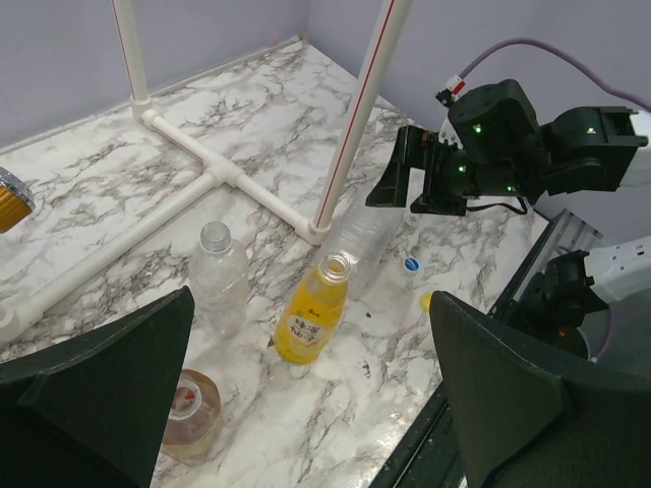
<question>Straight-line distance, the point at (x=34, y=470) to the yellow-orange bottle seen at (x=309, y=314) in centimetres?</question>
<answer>35.2 centimetres</answer>
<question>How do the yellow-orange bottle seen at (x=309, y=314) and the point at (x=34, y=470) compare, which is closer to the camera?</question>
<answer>the point at (x=34, y=470)</answer>
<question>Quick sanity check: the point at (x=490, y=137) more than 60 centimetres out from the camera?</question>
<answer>no</answer>
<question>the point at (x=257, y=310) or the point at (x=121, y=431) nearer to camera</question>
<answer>the point at (x=121, y=431)</answer>
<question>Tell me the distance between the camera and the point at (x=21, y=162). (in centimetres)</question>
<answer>60.2 centimetres</answer>
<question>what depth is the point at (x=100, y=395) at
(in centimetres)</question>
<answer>8.9 centimetres</answer>
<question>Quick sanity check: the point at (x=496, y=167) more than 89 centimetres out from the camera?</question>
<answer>no</answer>
